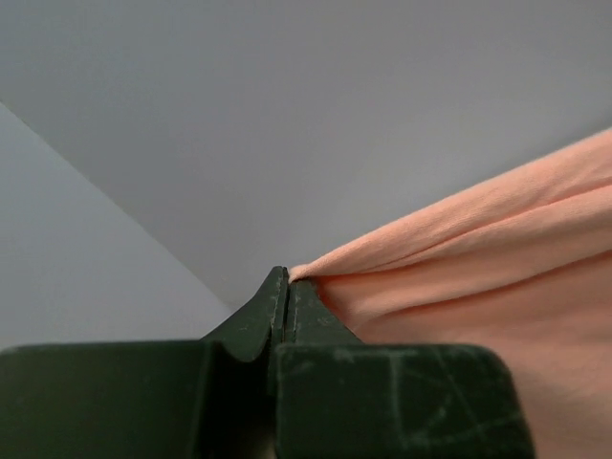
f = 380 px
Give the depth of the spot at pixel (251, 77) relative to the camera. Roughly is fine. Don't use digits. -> Fifty-four centimetres.
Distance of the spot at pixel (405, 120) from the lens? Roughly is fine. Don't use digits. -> Sixty-three centimetres.
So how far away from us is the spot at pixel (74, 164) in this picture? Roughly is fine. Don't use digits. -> Fifty-six centimetres.
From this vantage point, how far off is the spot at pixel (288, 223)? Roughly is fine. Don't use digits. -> Seventy-two centimetres.
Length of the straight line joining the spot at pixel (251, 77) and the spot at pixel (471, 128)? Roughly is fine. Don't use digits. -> Forty centimetres.
